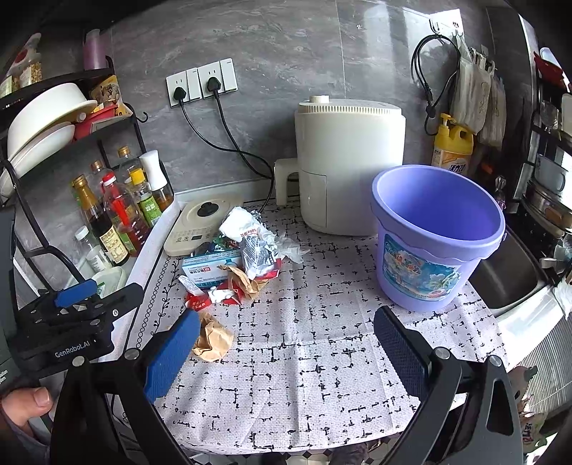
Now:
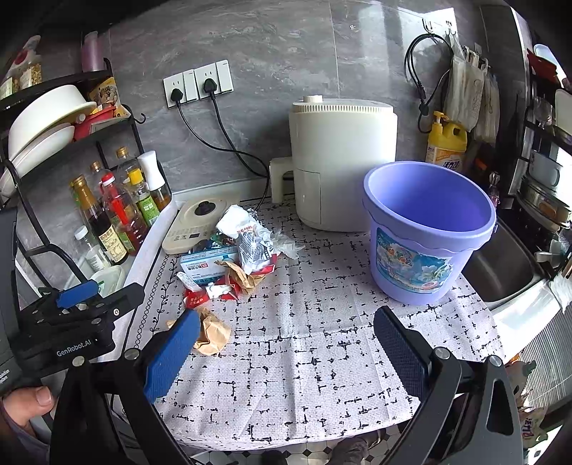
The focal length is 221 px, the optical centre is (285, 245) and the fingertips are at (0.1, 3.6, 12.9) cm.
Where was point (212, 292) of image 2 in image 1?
[214, 296]
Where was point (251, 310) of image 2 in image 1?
[255, 315]
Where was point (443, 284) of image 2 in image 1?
[450, 291]
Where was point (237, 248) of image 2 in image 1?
[240, 252]
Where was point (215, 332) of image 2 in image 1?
[217, 339]
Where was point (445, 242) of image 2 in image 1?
[454, 251]
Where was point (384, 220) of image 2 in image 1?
[392, 226]
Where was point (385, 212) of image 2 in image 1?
[394, 218]
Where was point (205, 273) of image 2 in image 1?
[207, 277]
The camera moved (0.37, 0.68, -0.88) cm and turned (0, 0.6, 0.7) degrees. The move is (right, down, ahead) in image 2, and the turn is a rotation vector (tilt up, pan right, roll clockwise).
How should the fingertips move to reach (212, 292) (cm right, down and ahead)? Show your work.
Match in image 1: (214, 296)
Lens distortion: small
Corrected for the turn = (214, 296) rotated by (0, -0.6, -0.7) degrees = (212, 297)
Parallax in y = 297 − 292 = 5 px, too small to triangulate
Estimated depth ≈ 34.0 cm
Right of the camera ≈ -12.0 cm
Down from the camera ≈ 7.6 cm
From the fingertips = (right, down, depth) − fingertips = (-12.0, 7.6, 34.0) − (0.1, 3.6, 12.9) = (-12.1, 4.0, 21.1) cm
Between the fingers? no
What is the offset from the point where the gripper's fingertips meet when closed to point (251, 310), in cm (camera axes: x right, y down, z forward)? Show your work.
Match in image 1: (255, 315)
Lens distortion: small
Corrected for the turn = (255, 315) rotated by (0, -0.6, -0.7) degrees = (253, 315)
Parallax in y = 315 − 310 = 5 px, too small to triangulate
Estimated depth ≈ 33.3 cm
Right of the camera ≈ -5.3 cm
Down from the camera ≈ 10.2 cm
From the fingertips = (right, down, depth) − fingertips = (-5.3, 10.2, 33.3) − (0.1, 3.6, 12.9) = (-5.4, 6.6, 20.4) cm
Between the fingers? no
